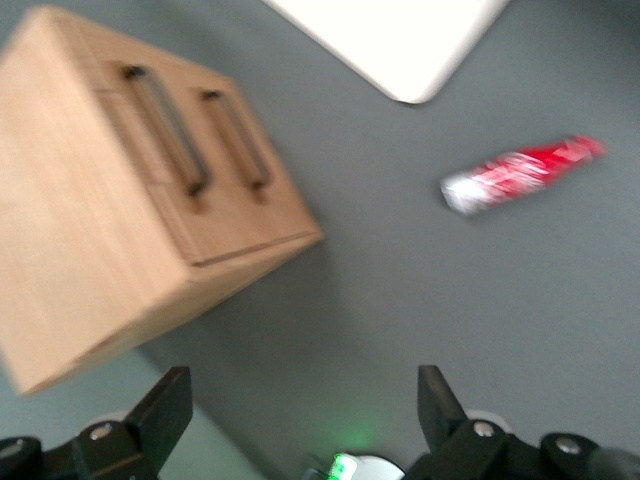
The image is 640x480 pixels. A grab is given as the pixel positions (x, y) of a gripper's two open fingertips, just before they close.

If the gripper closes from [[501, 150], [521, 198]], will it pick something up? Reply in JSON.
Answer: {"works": true}

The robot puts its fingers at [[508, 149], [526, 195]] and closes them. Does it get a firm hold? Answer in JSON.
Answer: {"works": true}

